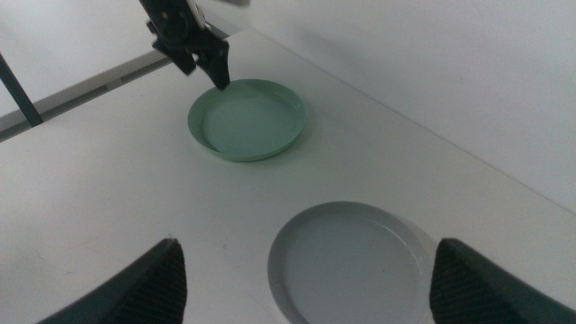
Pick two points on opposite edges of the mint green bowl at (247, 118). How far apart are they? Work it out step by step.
Actual size ≈ 18.6 cm
Edge pixels: (188, 120), (304, 120)
Size in pixels = 304 - 188 = 116 px
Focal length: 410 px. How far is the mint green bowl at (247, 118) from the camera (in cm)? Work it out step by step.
Depth = focal length × actual size / size in pixels = 410 × 18.6 / 116 = 65.7 cm
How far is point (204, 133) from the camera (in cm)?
64.6
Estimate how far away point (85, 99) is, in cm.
72.9
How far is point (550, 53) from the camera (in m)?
0.454
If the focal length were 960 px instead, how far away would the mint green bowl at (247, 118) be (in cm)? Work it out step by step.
Depth = focal length × actual size / size in pixels = 960 × 18.6 / 116 = 153.9 cm
